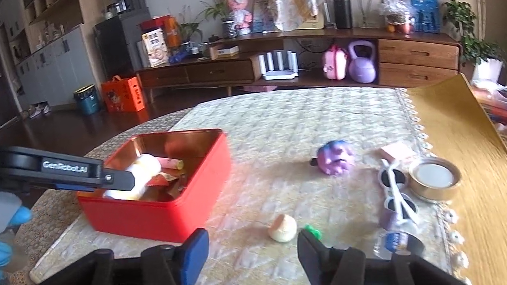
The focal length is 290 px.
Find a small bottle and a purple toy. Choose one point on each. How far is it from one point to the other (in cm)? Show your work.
Small bottle: at (398, 242), depth ≈ 25.8 cm
Purple toy: at (333, 158), depth ≈ 37.4 cm
Difference across the image ≈ 9.8 cm
Depth difference = 37.4 - 25.8 = 11.6 cm
Total distance = √(difference across the image² + depth difference²) = √(9.8² + 11.6²) = 15.2 cm
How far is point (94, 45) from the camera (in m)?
2.487
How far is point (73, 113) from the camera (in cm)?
291.1
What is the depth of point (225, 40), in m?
1.907
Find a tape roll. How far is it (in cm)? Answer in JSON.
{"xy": [435, 179], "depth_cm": 31.9}
